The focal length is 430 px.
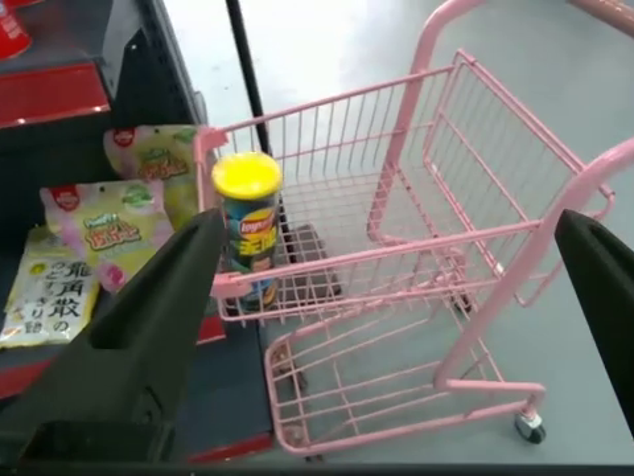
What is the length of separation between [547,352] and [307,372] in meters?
0.69

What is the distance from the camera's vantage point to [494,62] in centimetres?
233.3

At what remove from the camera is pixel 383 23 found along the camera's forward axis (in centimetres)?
261.1

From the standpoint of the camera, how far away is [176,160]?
2.420 feet

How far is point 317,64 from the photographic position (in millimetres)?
2356

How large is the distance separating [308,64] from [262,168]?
2103 millimetres

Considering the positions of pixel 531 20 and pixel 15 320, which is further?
pixel 531 20

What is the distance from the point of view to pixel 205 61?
2.21 metres

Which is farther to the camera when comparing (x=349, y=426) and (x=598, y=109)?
(x=598, y=109)

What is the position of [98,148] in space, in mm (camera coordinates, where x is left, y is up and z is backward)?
(369, 151, -771)

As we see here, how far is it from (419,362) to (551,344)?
0.40m

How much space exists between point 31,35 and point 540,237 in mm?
554

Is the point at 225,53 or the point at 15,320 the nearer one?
the point at 15,320

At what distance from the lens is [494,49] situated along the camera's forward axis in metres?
2.45

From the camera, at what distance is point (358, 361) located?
1.19 m

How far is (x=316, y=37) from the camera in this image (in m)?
2.54

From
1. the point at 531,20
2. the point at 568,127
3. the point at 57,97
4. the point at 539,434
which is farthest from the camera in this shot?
the point at 531,20

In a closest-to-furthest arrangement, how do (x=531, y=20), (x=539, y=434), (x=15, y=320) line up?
1. (x=15, y=320)
2. (x=539, y=434)
3. (x=531, y=20)

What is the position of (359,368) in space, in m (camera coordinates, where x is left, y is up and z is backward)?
(-0.119, -0.357, -1.177)

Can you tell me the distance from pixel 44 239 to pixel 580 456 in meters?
1.27

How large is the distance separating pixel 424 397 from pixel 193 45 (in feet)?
6.80

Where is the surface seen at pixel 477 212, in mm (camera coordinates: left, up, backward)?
(-613, 97, -1607)

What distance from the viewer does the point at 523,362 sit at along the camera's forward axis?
1183 mm
